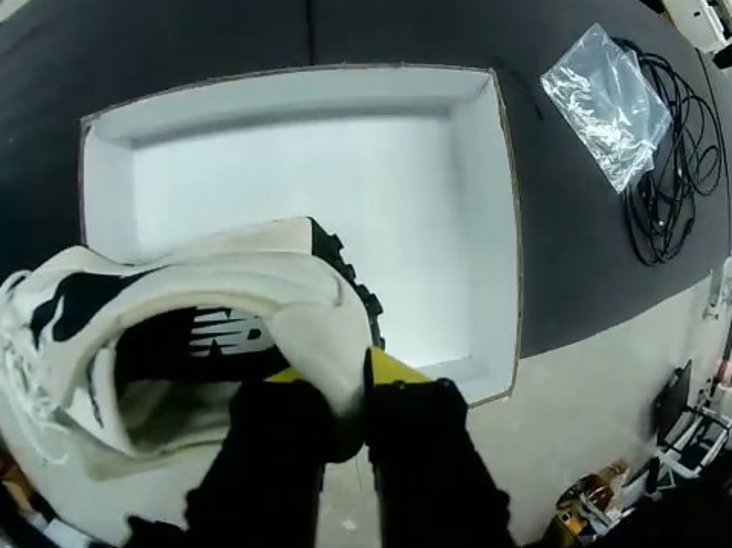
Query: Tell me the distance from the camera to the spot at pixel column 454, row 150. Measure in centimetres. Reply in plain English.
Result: I'd say 33.0 cm.
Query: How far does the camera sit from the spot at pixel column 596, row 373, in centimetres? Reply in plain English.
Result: About 134.5 cm.
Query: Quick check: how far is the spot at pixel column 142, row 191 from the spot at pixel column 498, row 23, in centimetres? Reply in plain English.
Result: They're about 50.7 cm apart.
